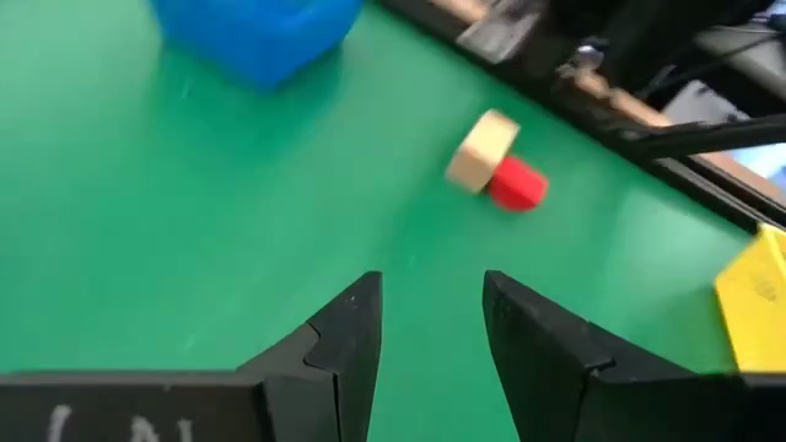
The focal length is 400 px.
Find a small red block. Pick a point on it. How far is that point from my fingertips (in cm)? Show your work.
Where the fingertips would meet: at (433, 294), depth ~ 11.0 cm
Small red block: at (517, 184), depth ~ 27.6 cm
Ahead = object depth - fingertip depth = 27.6 - 11.0 = 16.6 cm
Right of the fingertips ~ 7.4 cm
Down from the fingertips ~ -4.7 cm
Distance = sqrt(ahead**2 + right**2 + down**2) = sqrt(16.6**2 + 7.4**2 + (-4.7)**2) = 18.8 cm
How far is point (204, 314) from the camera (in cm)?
17.5
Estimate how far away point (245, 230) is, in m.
0.207
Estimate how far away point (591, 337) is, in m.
0.067
